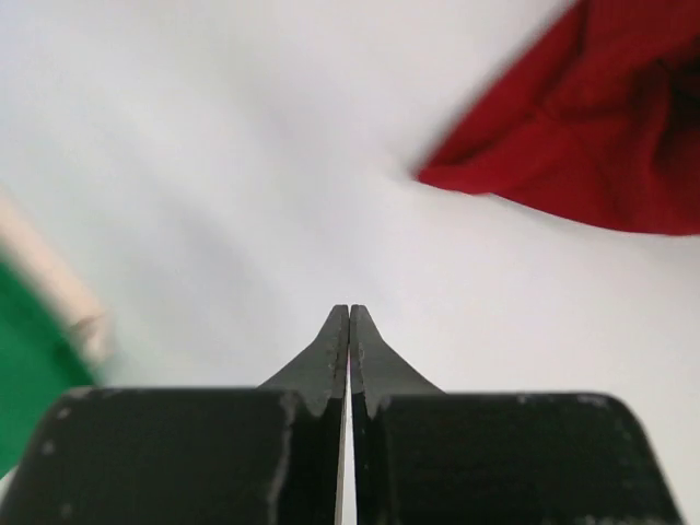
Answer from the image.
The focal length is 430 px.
Could you estimate how far the surface at 630,54 is from the camera (centimeters)? 24.6
At what distance from the camera does the surface at 137,189 appear (centimeters)? 29.6
Give me the direct distance from the surface at 505,201 to the surface at 648,120. Answer in centimeters. 9.5
What's the range from the camera to the surface at 131,100 (centimeters)? 28.8
Give me the range from the camera to the surface at 648,120. Answer in centimeters. 25.6
Compute the depth of the surface at 505,201 in camera coordinates. Answer in centimeters. 27.7
